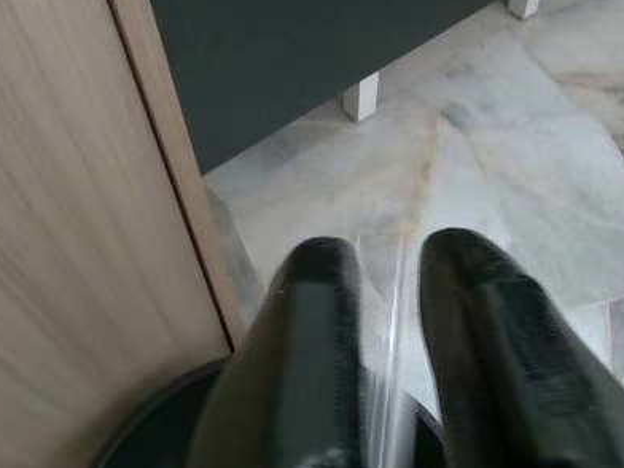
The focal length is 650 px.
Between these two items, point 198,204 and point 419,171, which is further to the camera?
point 419,171

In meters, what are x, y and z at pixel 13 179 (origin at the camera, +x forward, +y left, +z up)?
(0.308, 0.139, 0.026)

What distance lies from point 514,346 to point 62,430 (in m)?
0.52

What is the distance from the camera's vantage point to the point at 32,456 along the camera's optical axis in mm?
510

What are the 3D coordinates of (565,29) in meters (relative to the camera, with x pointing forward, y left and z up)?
(1.114, -0.449, 0.362)

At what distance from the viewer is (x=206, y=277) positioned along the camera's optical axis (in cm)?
49.9

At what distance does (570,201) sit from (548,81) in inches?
9.33

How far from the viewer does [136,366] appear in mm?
520

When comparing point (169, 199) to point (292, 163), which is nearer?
point (169, 199)

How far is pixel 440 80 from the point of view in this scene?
1.05 metres

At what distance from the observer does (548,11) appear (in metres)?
1.14

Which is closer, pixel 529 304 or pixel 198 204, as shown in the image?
pixel 529 304

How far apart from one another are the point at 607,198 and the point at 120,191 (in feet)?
2.58

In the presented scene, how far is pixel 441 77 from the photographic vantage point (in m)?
1.06

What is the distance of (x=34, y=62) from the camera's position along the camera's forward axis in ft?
0.89

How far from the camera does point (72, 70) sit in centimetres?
28.8

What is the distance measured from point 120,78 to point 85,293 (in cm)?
15.7
